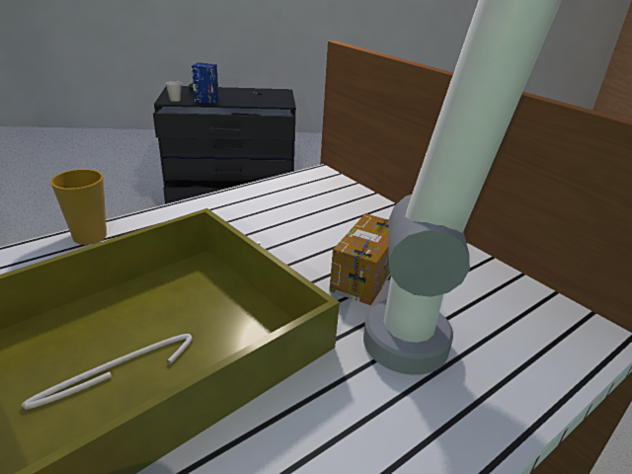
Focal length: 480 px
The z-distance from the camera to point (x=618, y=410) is 72 cm.
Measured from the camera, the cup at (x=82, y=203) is 75 cm away.
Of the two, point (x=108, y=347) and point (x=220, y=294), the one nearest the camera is point (x=108, y=347).
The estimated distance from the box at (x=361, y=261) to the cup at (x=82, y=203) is 44 cm.
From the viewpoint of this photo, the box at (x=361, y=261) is 67 cm away.
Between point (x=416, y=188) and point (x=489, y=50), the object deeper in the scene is point (x=416, y=188).
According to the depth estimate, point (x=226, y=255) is 75 cm from the camera.
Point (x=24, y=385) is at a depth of 54 cm.
